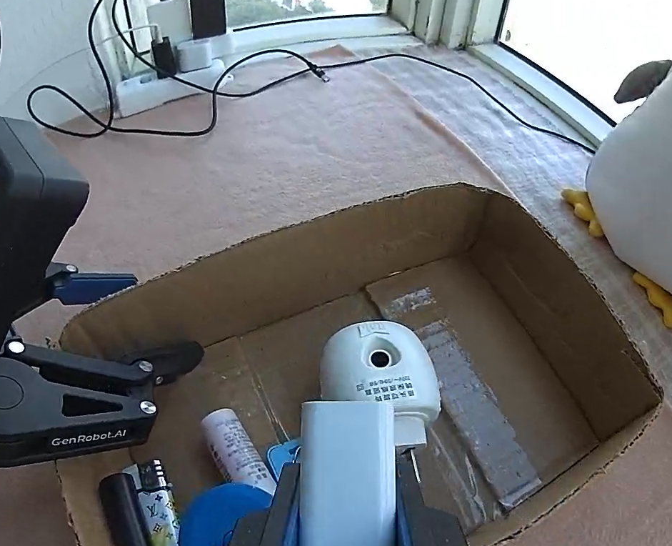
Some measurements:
In this image, the depth of the point at <483, 418> is roughly 0.22 m.
Of the black stick seen at <129, 529> and the open cardboard box seen at <558, 266>, nearest the camera position is the black stick.
The distance from the camera to the small white bottle seen at <238, 446> is 0.18 m.
The distance from the camera to the blue round case seen at <216, 519> comes out to 0.15 m.
Of the point at <367, 281> and the white plug adapter seen at <346, 494>, the lower depth value goes to the white plug adapter seen at <346, 494>.
The blue round case seen at <216, 519> and the small white bottle seen at <238, 446> sit about 0.04 m from each other.
The range from the camera to the point at <30, 508> is 0.18 m.
Given the point at <312, 285> and the point at <114, 406>, the farther one from the lens is the point at <312, 285>.
